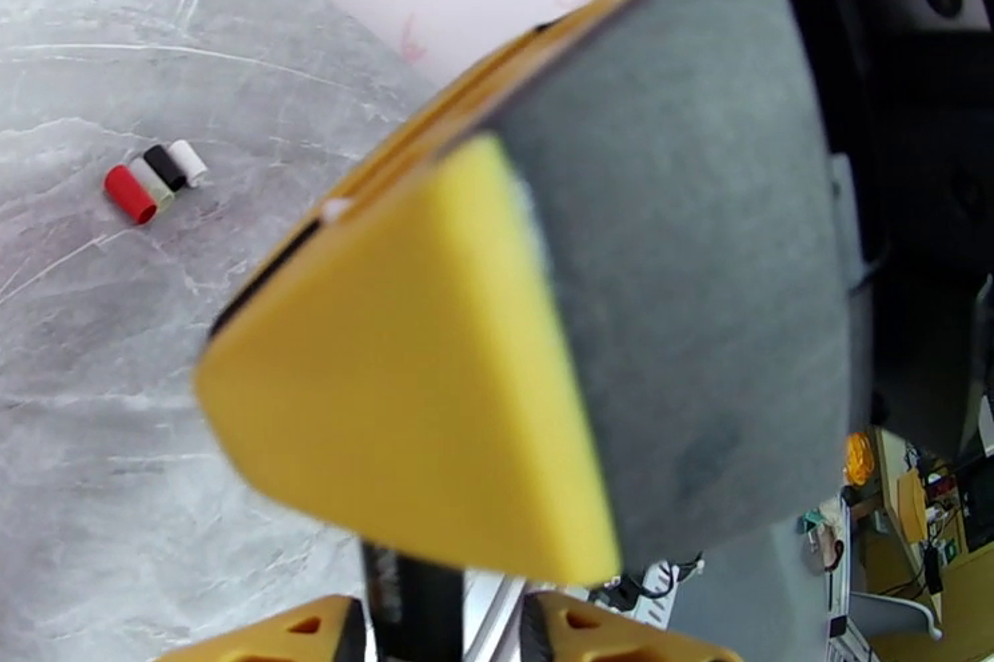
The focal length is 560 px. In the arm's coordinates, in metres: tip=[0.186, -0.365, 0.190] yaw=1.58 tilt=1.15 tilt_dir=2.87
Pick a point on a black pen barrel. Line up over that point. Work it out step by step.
Black pen barrel: pixel (414, 649)
Where the gripper would land: (462, 615)
Gap right in the image: about -0.013 m
Gap up in the image: about -0.007 m
Image right, in the arm's axes = (cos(yaw), sin(yaw)) = (cos(1.58), sin(1.58)) = (-0.009, 1.000)
Image up, in the arm's axes = (-sin(yaw), cos(yaw)) = (-1.000, -0.009)
Move = gap right * image right + gap up * image up = -0.013 * (-0.009, 1.000) + (-0.007) * (-1.000, -0.009) = (0.007, -0.013) m
Goal = tip + move = (0.186, -0.365) + (0.007, -0.013) = (0.193, -0.378) m
Distance to move = sqrt(0.007^2 + (-0.013)^2) = 0.015 m
Already lined up (within 0.02 m)? 0.015 < 0.02, so yes
